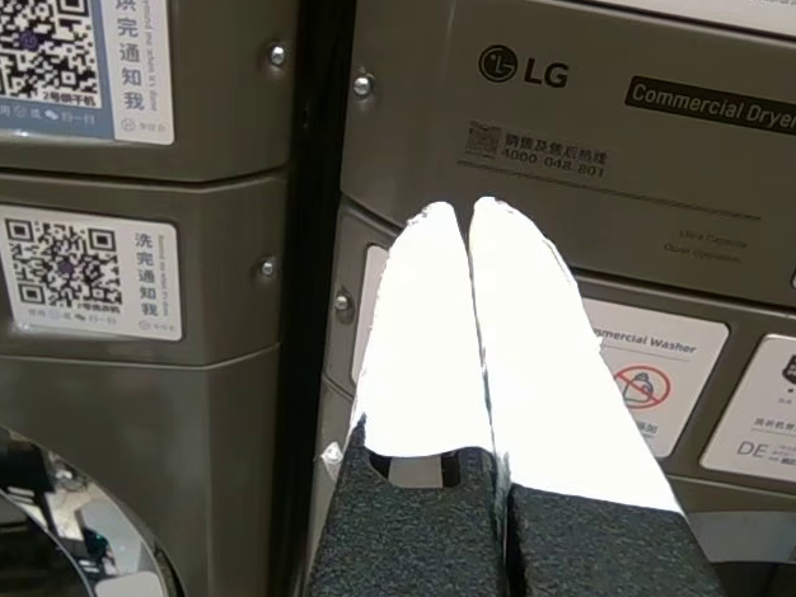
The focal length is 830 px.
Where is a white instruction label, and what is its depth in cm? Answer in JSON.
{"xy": [92, 264], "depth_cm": 46.3}
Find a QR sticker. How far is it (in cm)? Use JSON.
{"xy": [23, 14], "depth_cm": 37.5}
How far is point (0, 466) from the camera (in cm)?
57.4
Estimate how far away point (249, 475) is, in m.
0.601
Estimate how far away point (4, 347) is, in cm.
49.9
